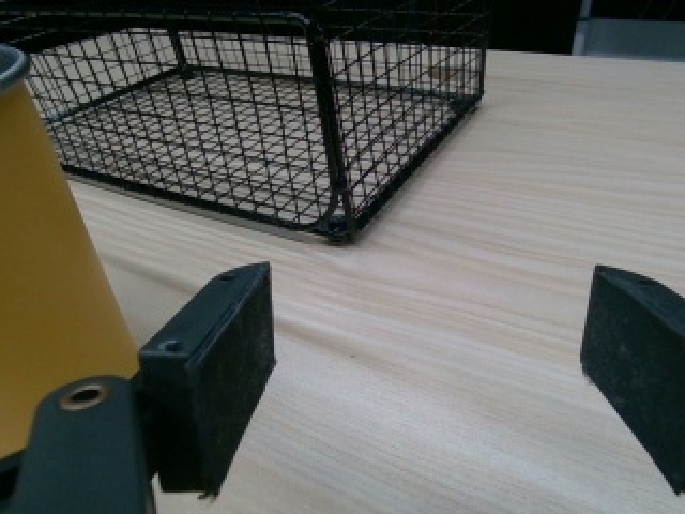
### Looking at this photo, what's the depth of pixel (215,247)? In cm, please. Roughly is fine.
24 centimeters.

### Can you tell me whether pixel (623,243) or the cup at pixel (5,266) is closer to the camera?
That would be the cup at pixel (5,266).

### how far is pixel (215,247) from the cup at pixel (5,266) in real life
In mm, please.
134 millimeters or so.

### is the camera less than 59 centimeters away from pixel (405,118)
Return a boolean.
True

